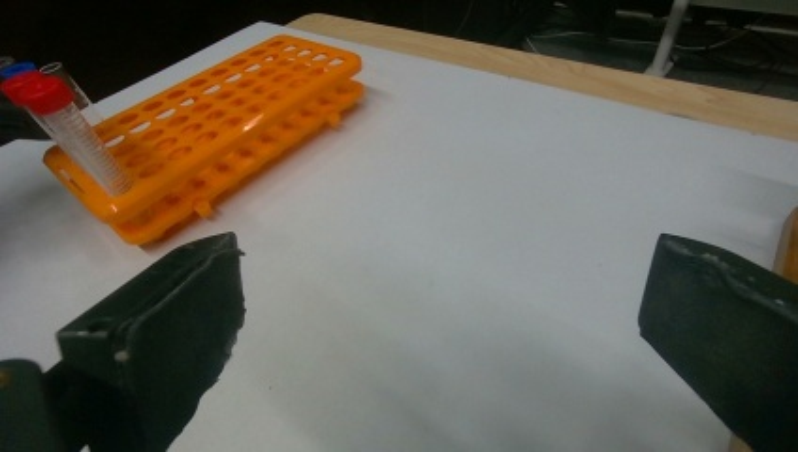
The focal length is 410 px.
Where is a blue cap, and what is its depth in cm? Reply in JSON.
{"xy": [25, 66], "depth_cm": 24.2}
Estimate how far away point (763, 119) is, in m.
0.344
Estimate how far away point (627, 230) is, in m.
0.257
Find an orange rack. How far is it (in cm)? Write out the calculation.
Position in the image: (192, 140)
Opposite edges: (84, 204), (361, 66)
Span in pixels = sqrt((361 - 84)^2 + (204 - 66)^2) = 309 px
Physical span ≈ 23.6 cm
Distance from the camera = focal length * physical span / span in pixels = 410 * 23.6 / 309 = 31.3 cm
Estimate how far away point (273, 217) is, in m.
0.304
